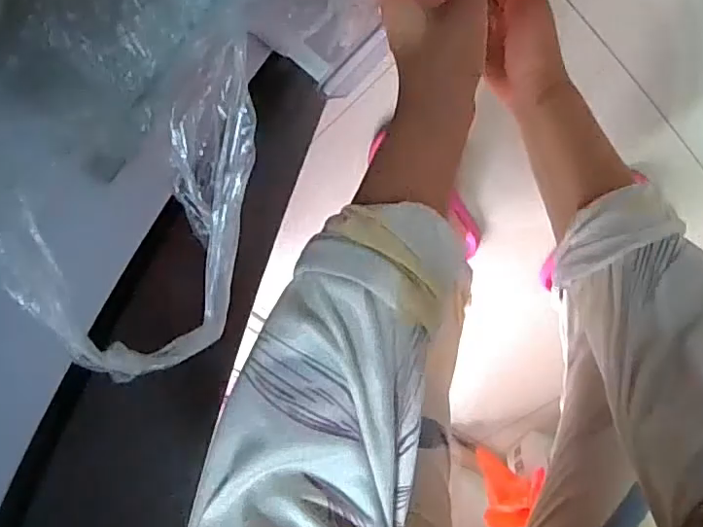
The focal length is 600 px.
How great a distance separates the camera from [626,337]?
1.130 ft

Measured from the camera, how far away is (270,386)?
0.928ft

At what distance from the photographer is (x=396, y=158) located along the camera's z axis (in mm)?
328

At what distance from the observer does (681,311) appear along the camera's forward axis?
326mm

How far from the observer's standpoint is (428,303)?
31.6 cm

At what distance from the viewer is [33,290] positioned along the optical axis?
0.17m

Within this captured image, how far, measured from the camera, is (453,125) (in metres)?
0.32

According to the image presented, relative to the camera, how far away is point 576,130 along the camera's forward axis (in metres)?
0.38
